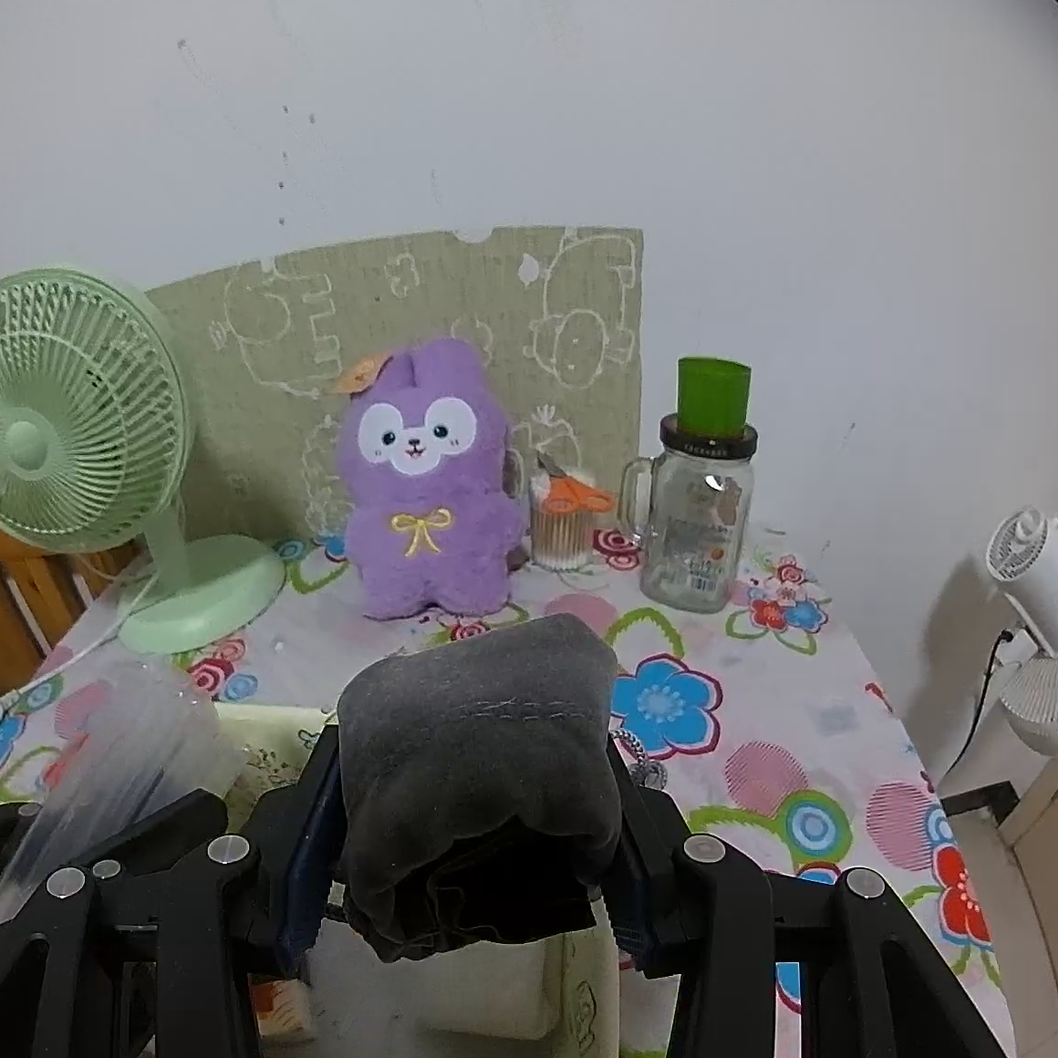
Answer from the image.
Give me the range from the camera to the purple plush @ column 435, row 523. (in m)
0.403 meters
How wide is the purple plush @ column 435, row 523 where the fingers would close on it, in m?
0.120 meters
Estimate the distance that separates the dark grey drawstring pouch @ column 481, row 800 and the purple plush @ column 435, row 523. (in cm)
33.7 centimeters
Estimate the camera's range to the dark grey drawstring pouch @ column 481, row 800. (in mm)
77 millimeters
